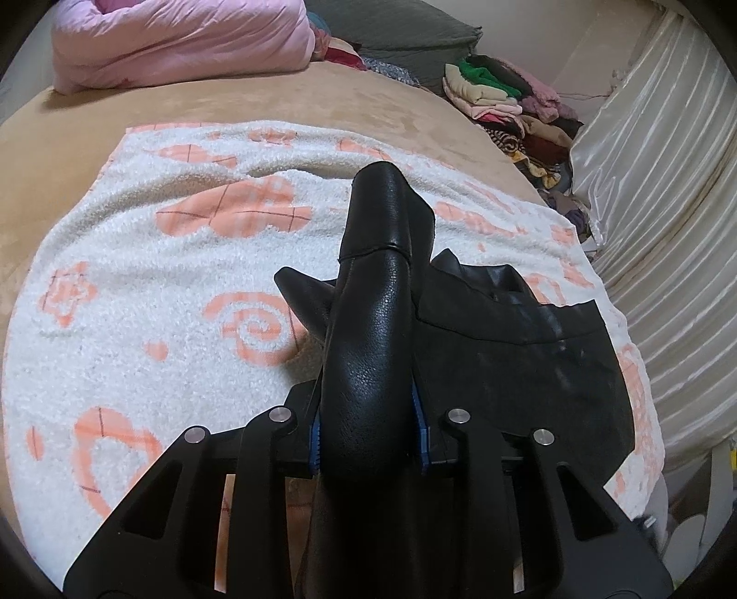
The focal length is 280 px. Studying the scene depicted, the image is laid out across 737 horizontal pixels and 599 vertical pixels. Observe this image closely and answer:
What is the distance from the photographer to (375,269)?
102 millimetres

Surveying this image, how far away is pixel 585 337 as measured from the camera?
0.289 metres

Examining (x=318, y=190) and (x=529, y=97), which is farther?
(x=529, y=97)

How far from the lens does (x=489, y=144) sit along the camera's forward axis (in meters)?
0.968

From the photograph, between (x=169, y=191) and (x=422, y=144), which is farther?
(x=422, y=144)

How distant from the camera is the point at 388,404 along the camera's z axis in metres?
0.082

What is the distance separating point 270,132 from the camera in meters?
0.332

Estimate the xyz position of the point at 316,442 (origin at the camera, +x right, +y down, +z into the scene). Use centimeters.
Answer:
(-1.5, 4.4, 7.4)

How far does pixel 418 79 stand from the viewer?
1.421 m

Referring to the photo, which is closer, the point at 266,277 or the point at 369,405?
the point at 369,405

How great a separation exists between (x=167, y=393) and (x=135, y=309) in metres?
0.068

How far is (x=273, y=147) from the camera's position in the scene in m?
0.305

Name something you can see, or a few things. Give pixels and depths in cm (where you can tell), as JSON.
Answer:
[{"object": "black leather garment", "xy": [515, 349], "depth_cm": 24.1}, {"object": "pink duvet", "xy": [175, 41]}, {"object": "grey pillow", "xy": [395, 27]}, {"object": "pale curtain", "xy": [658, 184]}]

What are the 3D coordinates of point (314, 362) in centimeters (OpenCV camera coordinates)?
(-3.7, 4.8, 19.3)

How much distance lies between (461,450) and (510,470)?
20mm

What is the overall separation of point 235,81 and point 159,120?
1.034 feet

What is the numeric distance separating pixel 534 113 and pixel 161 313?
6.319 feet

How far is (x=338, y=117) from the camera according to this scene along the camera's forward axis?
51.0 cm
